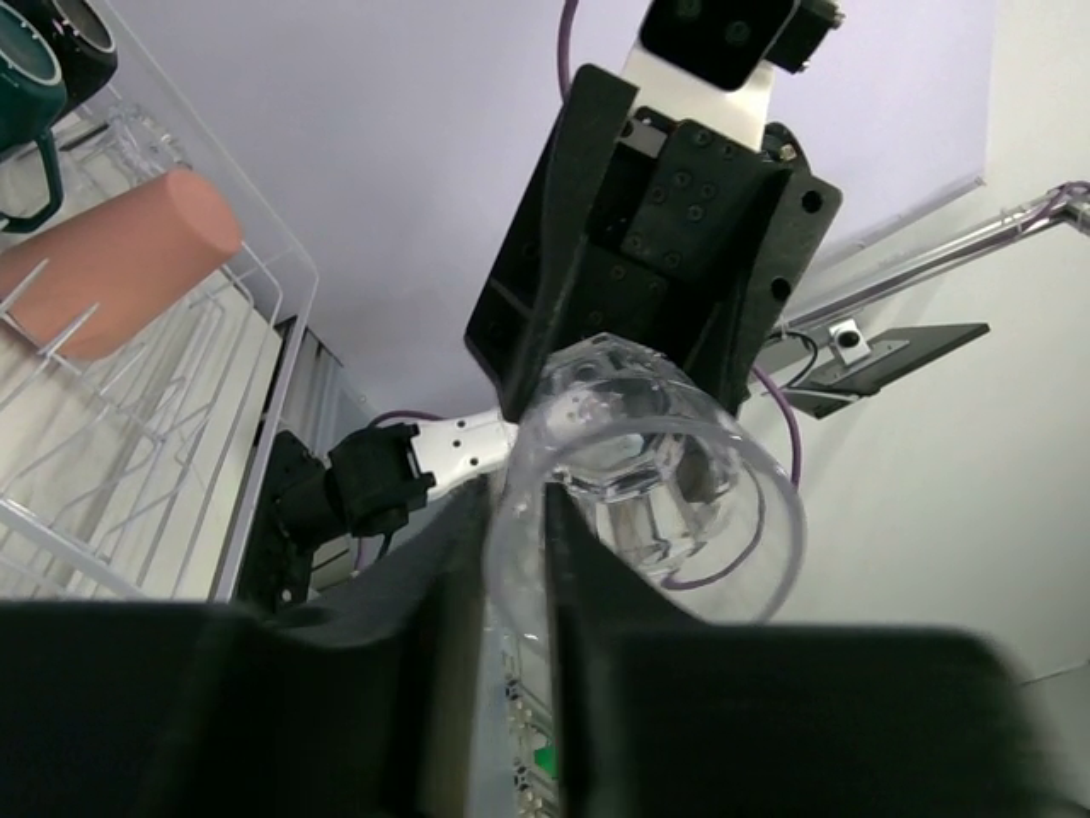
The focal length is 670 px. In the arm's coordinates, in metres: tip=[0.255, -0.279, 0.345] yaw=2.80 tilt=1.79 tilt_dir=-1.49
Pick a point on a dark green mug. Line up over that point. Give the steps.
Dark green mug: at (31, 84)
Spot straight below the gripper: (516, 492)
Offset right in the image ≈ -0.212 m
Offset up in the image ≈ 0.257 m
Image right, in the arm's axes = (cos(yaw), sin(yaw)) = (cos(2.80), sin(2.80)) = (-0.942, 0.335)
Image up, in the arm's axes = (-sin(yaw), cos(yaw)) = (-0.335, -0.942)
Move = offset right × image right + offset up × image up = -0.212 × (-0.942, 0.335) + 0.257 × (-0.335, -0.942) = (0.114, -0.313) m
Target = tip + move = (0.255, -0.279) + (0.114, -0.313) = (0.369, -0.592) m
Distance to move = √(0.114² + (-0.313)²) = 0.333 m
Already lined up (within 0.02 m)? 0.333 ≥ 0.02, so no
